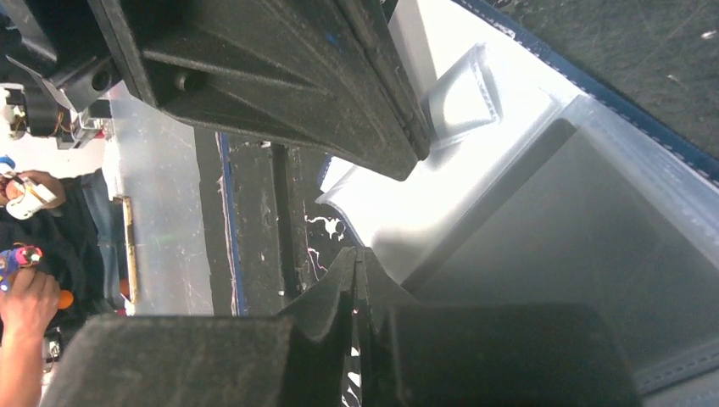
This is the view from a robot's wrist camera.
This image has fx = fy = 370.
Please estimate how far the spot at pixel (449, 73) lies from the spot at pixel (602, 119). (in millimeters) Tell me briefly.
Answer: They're about 45mm apart.
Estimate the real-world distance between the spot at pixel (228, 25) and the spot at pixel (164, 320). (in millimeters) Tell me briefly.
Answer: It comes to 82mm.
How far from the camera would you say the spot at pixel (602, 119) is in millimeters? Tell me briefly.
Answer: Its depth is about 82mm.
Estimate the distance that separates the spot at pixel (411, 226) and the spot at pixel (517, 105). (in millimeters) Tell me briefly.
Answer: About 54mm.
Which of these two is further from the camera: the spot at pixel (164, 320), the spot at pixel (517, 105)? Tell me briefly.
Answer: My answer is the spot at pixel (517, 105).
